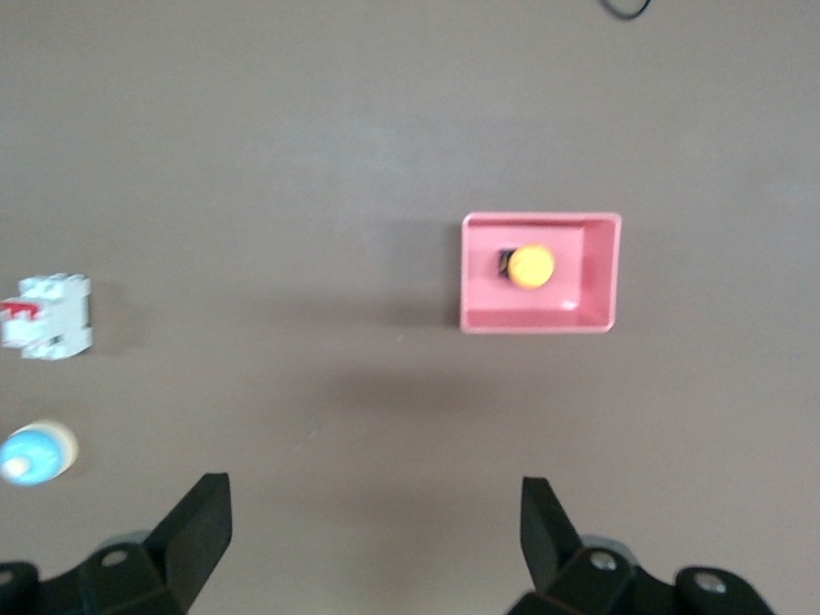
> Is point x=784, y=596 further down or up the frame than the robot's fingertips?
down
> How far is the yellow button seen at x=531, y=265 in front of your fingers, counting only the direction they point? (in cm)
28.5
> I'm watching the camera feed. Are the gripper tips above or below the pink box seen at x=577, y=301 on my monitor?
below
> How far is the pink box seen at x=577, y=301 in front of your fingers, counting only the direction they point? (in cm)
37.0
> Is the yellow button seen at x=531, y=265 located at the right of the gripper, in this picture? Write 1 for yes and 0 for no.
1
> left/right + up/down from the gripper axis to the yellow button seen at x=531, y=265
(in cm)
11.8 right / 6.6 up
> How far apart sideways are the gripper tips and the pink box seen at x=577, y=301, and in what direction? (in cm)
19.0 right
